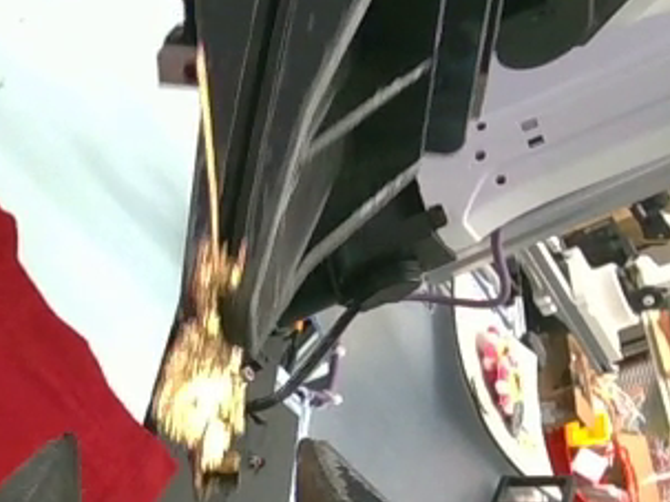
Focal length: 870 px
Prompt: Find which of pixel column 618, row 3 and pixel column 365, row 202 lies farther from the camera.
Response: pixel column 618, row 3

Prompt: Find which of pixel column 87, row 321 and pixel column 173, row 306 lies farther from the camera.
Response: pixel column 173, row 306

Prompt: Find which of pixel column 403, row 399 and pixel column 538, row 306 lies farther from the camera.
Response: pixel column 538, row 306

Prompt: How far is pixel column 618, row 3 located from pixel column 173, row 306?
Response: roughly 0.303 m

